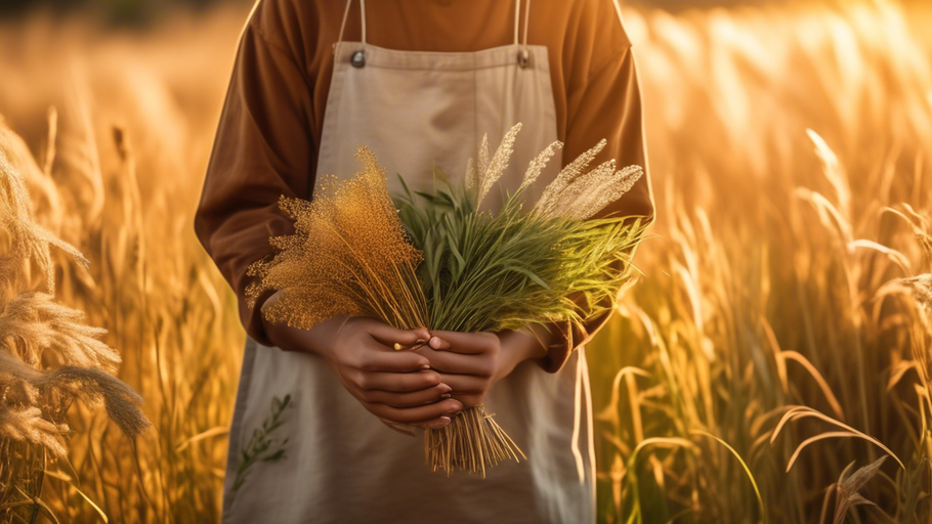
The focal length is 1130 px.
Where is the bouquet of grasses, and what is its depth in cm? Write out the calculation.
Position in the image: (456, 262)
Endpoints: (250, 287), (637, 244)
Apparent span = sqrt((637 - 250)^2 + (287 - 244)^2) = 389 px
Actual span: about 42.0 cm
Depth = focal length * actual span / apparent span = 1130 * 42.0 / 389 = 122.0 cm
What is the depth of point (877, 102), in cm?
183.7
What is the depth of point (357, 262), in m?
1.170
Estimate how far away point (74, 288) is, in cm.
181.6
